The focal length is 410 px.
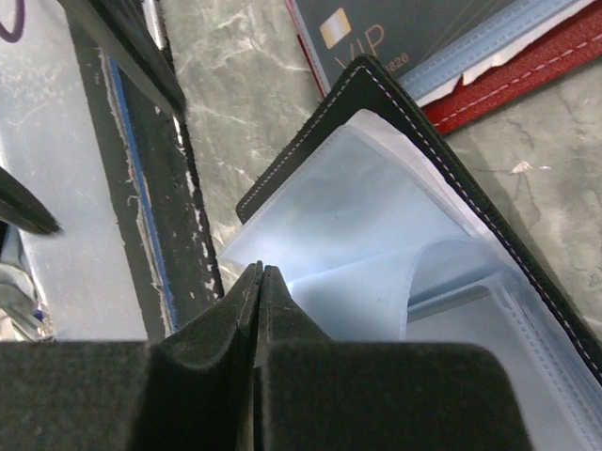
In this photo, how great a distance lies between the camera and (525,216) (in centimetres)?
11.7

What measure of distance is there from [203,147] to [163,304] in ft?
0.430

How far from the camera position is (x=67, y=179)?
382 millimetres

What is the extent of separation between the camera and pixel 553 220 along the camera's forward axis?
0.113 metres

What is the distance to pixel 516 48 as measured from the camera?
4.01 inches

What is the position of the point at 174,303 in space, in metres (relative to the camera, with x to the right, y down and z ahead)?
(-0.090, 0.055, 0.284)

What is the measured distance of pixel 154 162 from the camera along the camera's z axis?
0.258 metres

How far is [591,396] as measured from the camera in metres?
0.113

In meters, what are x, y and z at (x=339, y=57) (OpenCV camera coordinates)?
(0.012, -0.055, 0.135)

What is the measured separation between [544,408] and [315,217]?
0.091 m

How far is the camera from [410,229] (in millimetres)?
133

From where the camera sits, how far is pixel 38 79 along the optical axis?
0.377 meters

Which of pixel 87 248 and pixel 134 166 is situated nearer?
pixel 134 166

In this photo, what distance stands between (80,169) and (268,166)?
0.840 feet

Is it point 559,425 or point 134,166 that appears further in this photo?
point 134,166

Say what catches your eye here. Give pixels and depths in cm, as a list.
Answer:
- red-edged holder [549, 70]: 10.1 cm

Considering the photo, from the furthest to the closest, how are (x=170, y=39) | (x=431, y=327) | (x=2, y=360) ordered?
(x=170, y=39)
(x=431, y=327)
(x=2, y=360)

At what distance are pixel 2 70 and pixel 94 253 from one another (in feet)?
0.933
